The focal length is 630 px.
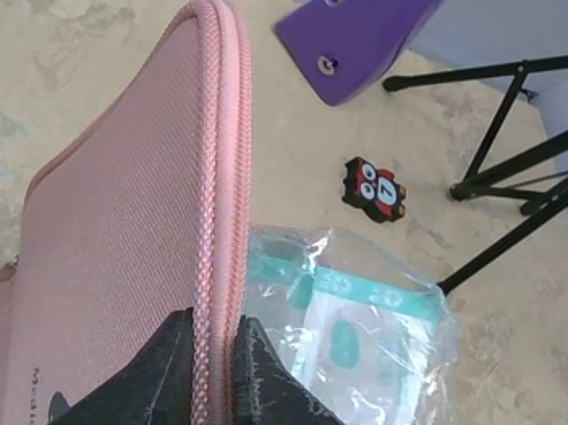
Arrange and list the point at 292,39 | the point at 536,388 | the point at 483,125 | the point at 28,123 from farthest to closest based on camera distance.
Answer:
1. the point at 483,125
2. the point at 536,388
3. the point at 292,39
4. the point at 28,123

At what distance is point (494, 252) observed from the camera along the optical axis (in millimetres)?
611

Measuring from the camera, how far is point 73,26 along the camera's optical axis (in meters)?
0.52

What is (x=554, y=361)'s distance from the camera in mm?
749

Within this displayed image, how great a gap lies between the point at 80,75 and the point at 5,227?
14.8 cm

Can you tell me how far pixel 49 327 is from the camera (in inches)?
8.44

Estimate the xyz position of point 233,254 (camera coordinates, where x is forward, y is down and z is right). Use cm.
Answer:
(13.6, 0.9, -1.1)

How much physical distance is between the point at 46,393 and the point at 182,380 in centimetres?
12.2

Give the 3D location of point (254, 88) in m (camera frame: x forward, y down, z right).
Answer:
(0.616, -0.121, -0.029)

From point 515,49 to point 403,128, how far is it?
0.27m

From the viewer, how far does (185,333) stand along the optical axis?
12.7 centimetres

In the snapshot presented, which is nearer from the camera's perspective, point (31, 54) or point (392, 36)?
point (31, 54)

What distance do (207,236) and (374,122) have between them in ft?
1.96

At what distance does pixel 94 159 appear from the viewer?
0.20 meters

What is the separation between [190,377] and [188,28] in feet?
0.32

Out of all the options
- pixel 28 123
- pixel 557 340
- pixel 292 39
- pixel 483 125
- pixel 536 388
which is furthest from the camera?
pixel 483 125

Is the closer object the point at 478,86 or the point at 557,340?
the point at 557,340

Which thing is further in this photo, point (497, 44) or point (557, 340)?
point (497, 44)

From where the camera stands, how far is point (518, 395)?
2.249 feet

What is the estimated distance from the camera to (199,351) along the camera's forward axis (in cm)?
12.5

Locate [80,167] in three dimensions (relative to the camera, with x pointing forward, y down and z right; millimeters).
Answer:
(217, -16, -71)

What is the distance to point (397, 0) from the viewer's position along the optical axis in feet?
1.93

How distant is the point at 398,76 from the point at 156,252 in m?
0.63
